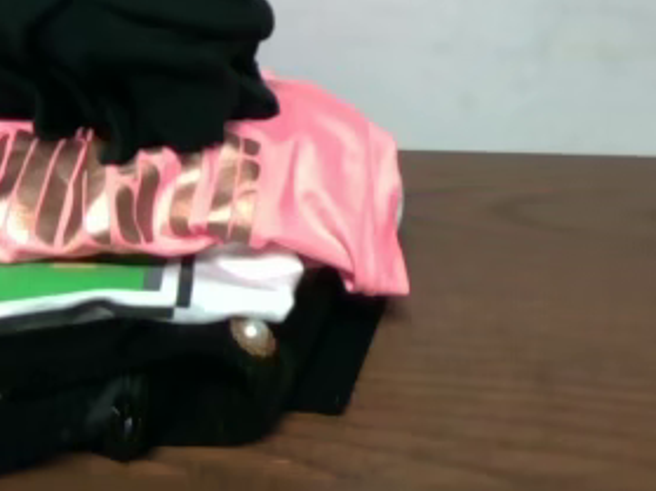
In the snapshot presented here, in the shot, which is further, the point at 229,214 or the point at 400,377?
the point at 400,377

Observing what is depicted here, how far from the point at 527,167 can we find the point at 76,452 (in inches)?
15.29

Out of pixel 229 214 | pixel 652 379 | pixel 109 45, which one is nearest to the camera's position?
pixel 109 45

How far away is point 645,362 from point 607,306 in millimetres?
52

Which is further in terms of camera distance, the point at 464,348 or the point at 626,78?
the point at 626,78

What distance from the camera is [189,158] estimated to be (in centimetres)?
34.2

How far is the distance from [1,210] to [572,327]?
282 mm

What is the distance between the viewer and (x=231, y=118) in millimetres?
373

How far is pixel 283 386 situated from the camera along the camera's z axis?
0.336 metres

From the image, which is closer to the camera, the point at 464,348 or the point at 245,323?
the point at 245,323

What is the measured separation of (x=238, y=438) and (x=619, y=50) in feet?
1.348

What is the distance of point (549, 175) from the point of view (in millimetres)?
571

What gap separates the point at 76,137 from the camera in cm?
34.4

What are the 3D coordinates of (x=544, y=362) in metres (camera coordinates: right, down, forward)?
(0.111, 0.060, 0.380)

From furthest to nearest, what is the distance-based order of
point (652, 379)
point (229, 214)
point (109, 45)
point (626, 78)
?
point (626, 78)
point (652, 379)
point (229, 214)
point (109, 45)

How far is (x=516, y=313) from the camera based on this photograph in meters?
0.418

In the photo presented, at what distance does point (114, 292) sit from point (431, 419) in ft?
0.493

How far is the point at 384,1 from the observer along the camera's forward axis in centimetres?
56.4

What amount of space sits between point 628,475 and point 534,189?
10.97 inches

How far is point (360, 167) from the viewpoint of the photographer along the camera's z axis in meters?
0.379

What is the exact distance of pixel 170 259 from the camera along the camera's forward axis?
0.335m

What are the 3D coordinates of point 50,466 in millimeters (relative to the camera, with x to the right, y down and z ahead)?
(-117, 95, 338)

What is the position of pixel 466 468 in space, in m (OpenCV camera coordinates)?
(0.060, 0.096, 0.321)
